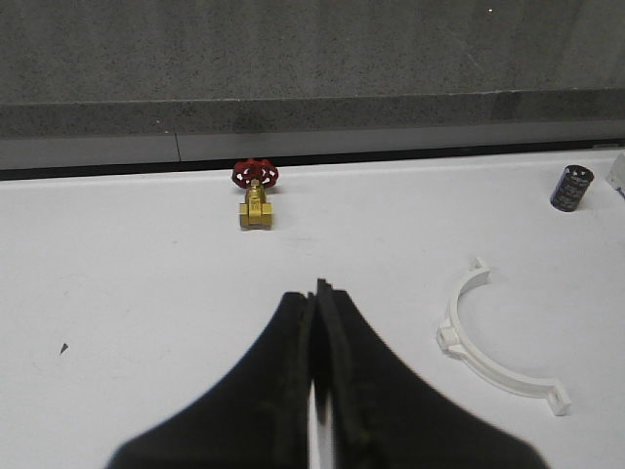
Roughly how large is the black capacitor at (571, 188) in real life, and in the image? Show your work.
Actual size: about 5.2 cm
Edge pixels: (561, 210), (582, 166)
Size in the image = sqrt((582 - 561)^2 + (210 - 166)^2) = 49 px
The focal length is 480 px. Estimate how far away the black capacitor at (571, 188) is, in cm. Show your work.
Depth = focal length * actual size / size in the image = 480 * 5.2 / 49 = 50.9 cm
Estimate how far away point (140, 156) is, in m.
0.565
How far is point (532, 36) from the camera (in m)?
0.667
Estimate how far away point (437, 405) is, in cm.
7.1
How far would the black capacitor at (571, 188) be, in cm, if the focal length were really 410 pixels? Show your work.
Depth = focal length * actual size / size in the image = 410 * 5.2 / 49 = 43.5 cm
